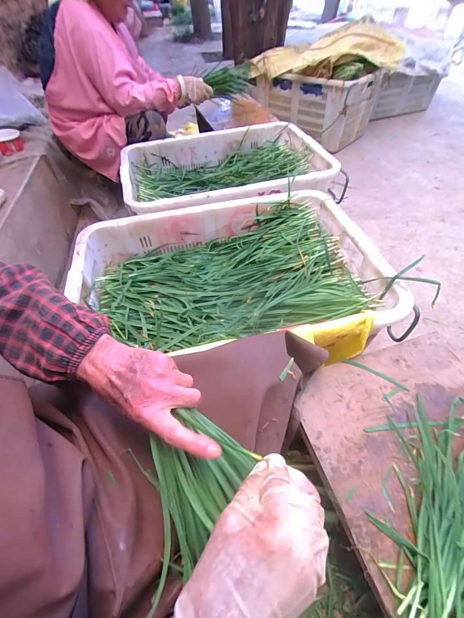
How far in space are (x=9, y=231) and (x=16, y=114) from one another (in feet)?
2.12

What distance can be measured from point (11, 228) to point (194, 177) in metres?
0.63

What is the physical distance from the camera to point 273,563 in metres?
0.18

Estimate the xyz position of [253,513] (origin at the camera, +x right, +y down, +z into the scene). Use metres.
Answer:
(0.015, 0.148, 0.210)

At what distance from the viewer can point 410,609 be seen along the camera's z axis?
1.122 ft

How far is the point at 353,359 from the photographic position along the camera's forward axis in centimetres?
57.4

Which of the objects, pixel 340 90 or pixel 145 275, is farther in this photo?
pixel 340 90

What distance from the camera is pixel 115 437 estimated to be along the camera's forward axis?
38.9cm

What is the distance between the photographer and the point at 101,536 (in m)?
0.30

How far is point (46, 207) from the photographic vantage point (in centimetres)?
107.2

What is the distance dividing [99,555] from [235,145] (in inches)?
50.03

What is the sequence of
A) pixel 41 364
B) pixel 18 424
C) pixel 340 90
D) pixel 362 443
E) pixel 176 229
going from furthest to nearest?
1. pixel 340 90
2. pixel 176 229
3. pixel 362 443
4. pixel 41 364
5. pixel 18 424

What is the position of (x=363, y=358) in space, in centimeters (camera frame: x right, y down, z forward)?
(26.2, 9.8, 57.7)

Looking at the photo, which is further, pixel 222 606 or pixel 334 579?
pixel 334 579

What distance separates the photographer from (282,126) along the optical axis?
1150 millimetres

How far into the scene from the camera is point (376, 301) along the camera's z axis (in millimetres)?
615

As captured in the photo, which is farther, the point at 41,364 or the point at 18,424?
the point at 41,364

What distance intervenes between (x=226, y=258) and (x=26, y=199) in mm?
734

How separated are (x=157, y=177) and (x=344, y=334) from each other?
2.993 feet

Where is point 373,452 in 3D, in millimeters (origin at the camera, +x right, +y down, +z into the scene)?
(227, 231, 467)

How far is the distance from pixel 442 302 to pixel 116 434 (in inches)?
43.19

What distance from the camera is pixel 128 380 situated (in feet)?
1.03

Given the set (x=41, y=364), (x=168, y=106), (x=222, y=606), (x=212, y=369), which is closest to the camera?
(x=222, y=606)
